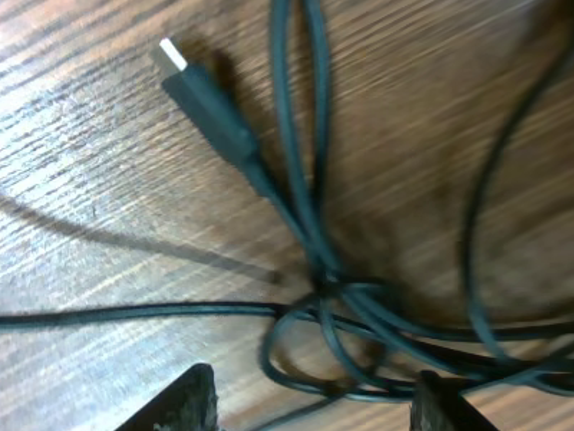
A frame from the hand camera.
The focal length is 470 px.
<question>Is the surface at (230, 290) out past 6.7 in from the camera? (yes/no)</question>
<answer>no</answer>
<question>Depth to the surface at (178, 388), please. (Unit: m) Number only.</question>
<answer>0.081</answer>
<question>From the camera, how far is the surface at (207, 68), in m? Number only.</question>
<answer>0.109</answer>
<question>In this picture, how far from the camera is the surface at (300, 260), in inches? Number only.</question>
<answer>5.1</answer>
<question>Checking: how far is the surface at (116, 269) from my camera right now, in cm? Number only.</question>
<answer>12.4</answer>
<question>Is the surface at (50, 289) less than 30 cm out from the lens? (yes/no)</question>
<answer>yes</answer>
